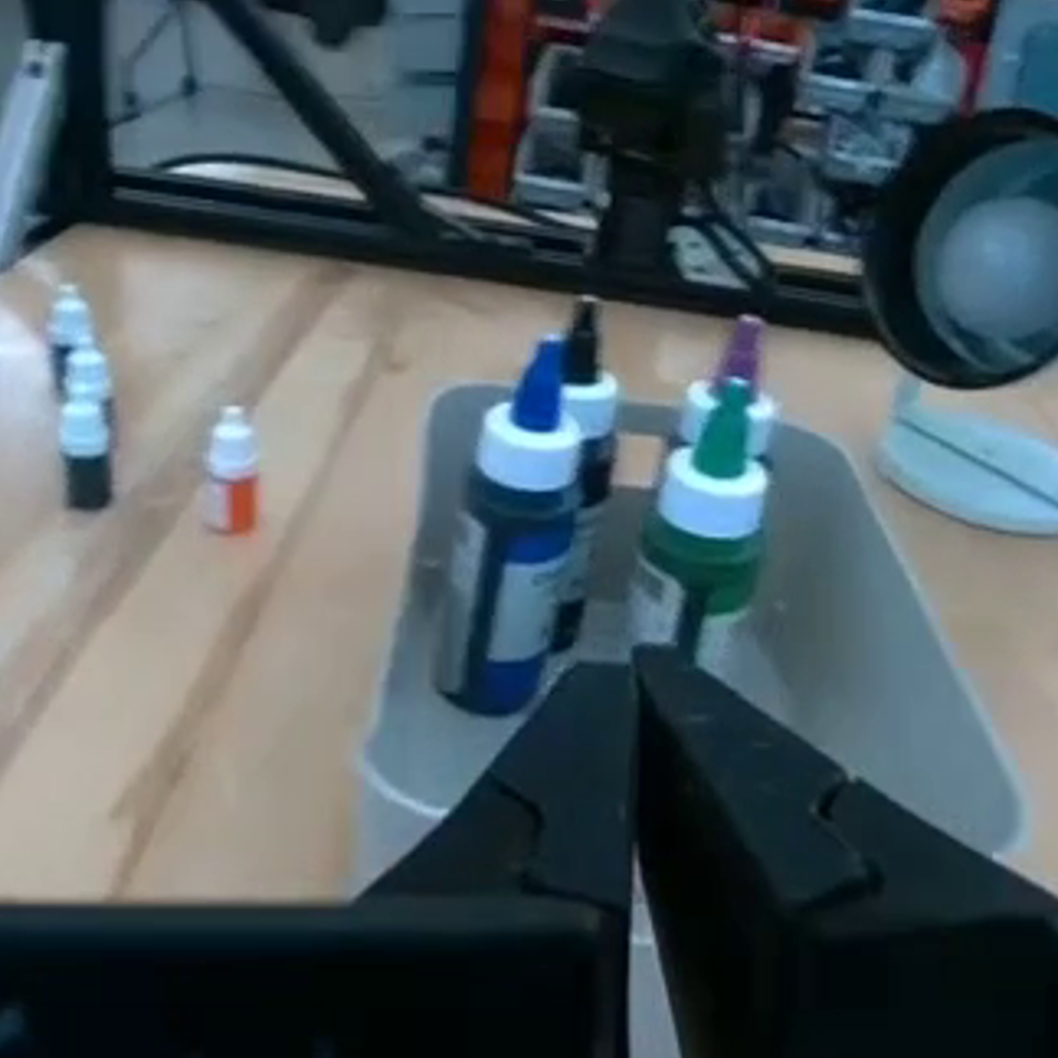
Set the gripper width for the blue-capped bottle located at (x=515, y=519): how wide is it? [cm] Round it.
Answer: 3 centimetres
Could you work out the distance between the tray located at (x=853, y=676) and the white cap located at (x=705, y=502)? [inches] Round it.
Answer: 3 inches
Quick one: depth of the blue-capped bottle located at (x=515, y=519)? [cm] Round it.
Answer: 30 centimetres
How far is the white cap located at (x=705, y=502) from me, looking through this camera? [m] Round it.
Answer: 0.28 metres
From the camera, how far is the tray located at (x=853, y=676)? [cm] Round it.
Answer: 31 centimetres
